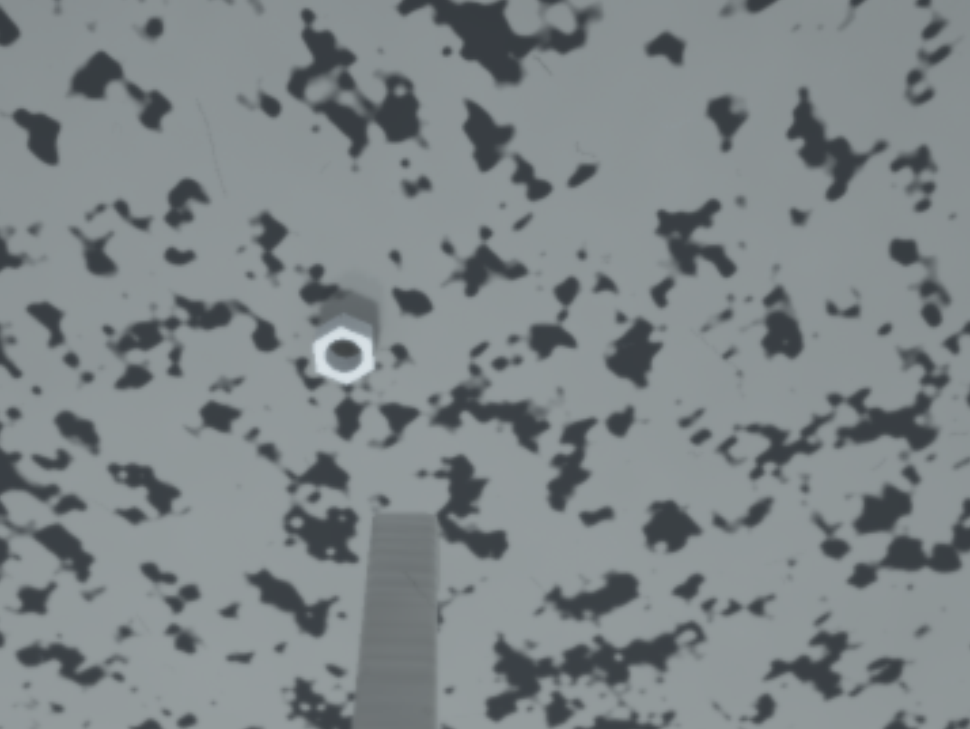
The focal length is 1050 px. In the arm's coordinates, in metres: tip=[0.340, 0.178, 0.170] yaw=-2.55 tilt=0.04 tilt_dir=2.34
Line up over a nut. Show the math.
Nut: at (335, 363)
Where the gripper would land: (223, 223)
Gap right in the picture ≈ 0.023 m
Gap up in the picture ≈ -0.032 m
Picture right, in the arm's axes = (cos(yaw), sin(yaw)) = (cos(-2.55), sin(-2.55)) = (-0.830, -0.558)
Picture up, in the arm's axes = (-sin(yaw), cos(yaw)) = (0.558, -0.830)
Move = gap right × picture right + gap up × picture up = 0.023 × (-0.830, -0.558) + (-0.032) × (0.558, -0.830) = (-0.037, 0.014) m
New position = tip + move = (0.340, 0.178) + (-0.037, 0.014) = (0.303, 0.192) m
Distance to move = √((-0.037)² + 0.014²) = 0.040 m
Lined up already (within 0.02 m)? 0.040 ≥ 0.02, so no
